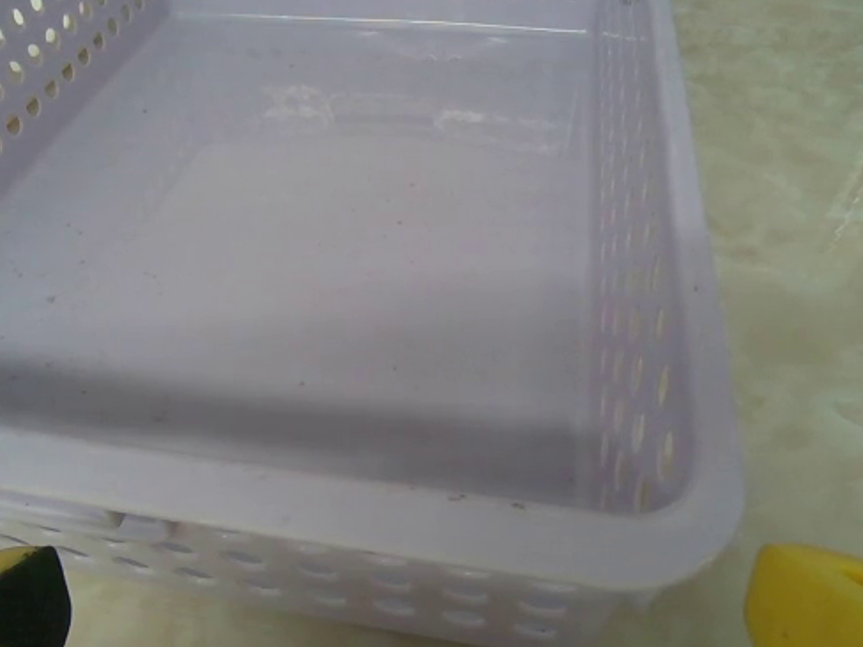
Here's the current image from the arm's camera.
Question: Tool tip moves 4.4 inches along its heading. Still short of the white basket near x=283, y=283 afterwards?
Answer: Yes

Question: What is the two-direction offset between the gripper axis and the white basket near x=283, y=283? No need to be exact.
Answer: Left by 4 centimetres; down by 2 centimetres

